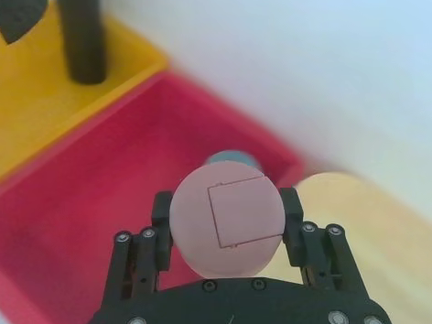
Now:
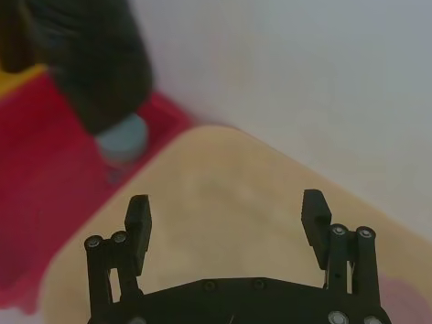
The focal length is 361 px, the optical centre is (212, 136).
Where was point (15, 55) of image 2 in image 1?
[88, 68]
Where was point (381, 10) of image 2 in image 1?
out of view
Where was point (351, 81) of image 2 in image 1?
out of view
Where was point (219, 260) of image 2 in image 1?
out of view
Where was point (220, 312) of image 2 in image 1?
on the gripper
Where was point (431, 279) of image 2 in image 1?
out of view
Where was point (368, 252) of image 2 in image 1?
on the gripper
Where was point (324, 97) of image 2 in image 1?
out of view
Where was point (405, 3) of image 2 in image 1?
out of view
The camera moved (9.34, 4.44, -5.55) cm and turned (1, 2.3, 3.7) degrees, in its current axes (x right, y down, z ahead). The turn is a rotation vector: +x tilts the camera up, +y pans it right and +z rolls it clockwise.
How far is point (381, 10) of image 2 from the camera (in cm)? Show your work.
In image 1: out of view, so can't triangulate
Estimated depth: about 22.5 cm
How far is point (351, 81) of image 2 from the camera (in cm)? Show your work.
In image 1: out of view, so can't triangulate
Estimated depth: about 26.9 cm
